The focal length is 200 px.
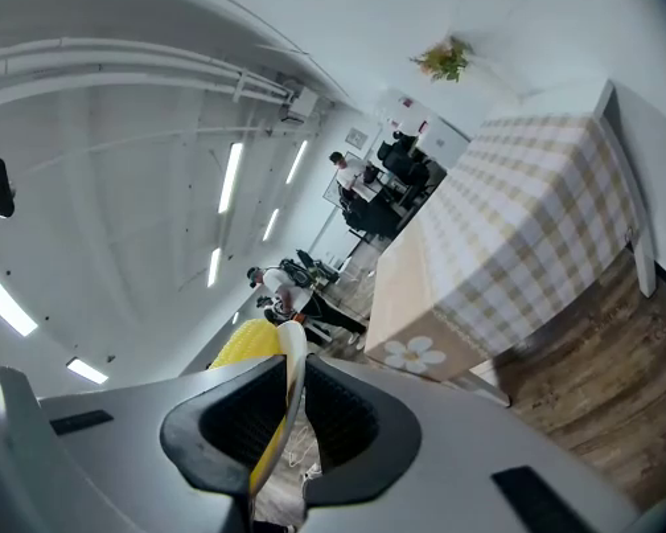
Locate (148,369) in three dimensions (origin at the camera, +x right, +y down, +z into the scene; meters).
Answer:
(-4.168, 2.526, 3.188)

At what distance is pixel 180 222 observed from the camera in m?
3.040

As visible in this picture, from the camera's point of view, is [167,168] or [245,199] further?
[245,199]

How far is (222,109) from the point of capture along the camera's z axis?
223.7cm

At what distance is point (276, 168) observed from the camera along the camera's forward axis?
15.702 feet

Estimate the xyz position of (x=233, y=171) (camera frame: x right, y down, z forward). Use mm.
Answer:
(-1431, -1404, 2498)

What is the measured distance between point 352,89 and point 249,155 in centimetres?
247.5

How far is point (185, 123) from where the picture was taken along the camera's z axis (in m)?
1.870

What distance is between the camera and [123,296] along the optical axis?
2.496m

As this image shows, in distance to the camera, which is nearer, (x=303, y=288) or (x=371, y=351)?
(x=371, y=351)

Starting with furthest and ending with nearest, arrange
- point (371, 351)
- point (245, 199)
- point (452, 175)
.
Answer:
point (245, 199) > point (452, 175) > point (371, 351)

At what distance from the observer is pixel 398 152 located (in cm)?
264.5

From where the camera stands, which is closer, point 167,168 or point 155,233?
point 167,168

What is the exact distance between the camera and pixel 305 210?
535.8 centimetres

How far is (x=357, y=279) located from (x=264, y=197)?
337.9 centimetres

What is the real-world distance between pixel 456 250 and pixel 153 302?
528.0 cm

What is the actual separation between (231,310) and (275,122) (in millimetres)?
4691

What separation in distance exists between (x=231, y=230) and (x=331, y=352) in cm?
382.9

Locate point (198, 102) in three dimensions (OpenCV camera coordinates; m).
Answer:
(-1.736, -2.242, 1.821)

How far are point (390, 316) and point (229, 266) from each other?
5.721 metres

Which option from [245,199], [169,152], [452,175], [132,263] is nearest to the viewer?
[452,175]

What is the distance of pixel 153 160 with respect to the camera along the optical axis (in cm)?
185.2

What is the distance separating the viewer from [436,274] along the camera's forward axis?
509 millimetres
